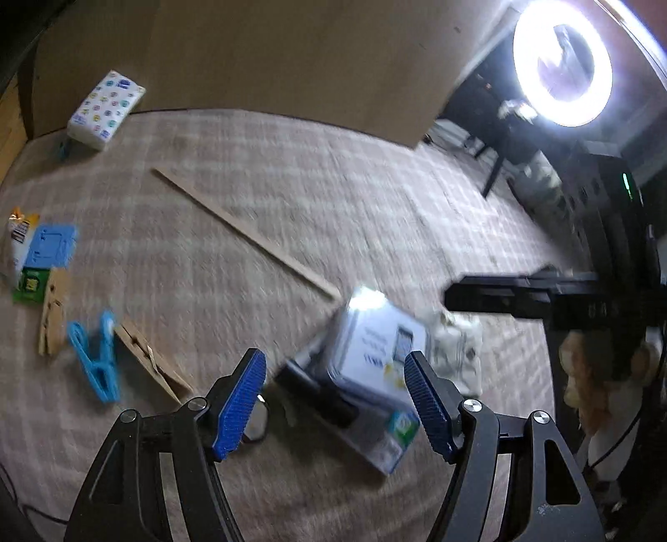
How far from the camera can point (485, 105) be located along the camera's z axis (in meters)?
0.33

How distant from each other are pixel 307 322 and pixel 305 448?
75mm

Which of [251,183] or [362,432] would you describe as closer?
[362,432]

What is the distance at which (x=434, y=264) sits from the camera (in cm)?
22.5

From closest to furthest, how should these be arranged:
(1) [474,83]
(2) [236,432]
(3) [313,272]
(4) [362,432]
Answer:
(2) [236,432]
(4) [362,432]
(3) [313,272]
(1) [474,83]

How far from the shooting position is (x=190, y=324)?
12.2 cm

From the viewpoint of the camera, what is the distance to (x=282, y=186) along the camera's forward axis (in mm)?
185

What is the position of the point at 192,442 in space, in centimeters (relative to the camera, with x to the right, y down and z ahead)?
(-3.9, 4.4, 5.3)

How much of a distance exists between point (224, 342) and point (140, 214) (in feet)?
0.34

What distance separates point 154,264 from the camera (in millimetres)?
123

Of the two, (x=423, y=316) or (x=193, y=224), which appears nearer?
(x=193, y=224)

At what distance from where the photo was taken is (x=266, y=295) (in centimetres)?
14.7

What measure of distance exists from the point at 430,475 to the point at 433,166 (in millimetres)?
360

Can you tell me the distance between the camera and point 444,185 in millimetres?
304

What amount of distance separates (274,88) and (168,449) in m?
0.29

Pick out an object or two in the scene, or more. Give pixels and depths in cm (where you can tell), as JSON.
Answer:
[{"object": "blue clip", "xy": [102, 372]}, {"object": "blue card", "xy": [50, 247]}, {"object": "white card", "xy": [374, 346]}, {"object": "ring light", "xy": [562, 62]}, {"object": "patterned tissue pack", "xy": [107, 110]}, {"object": "long wooden stick", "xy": [245, 230], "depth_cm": 15.8}]

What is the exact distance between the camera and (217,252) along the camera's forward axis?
144mm

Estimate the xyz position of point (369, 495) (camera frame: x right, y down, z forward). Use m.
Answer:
(0.022, 0.134, 0.119)
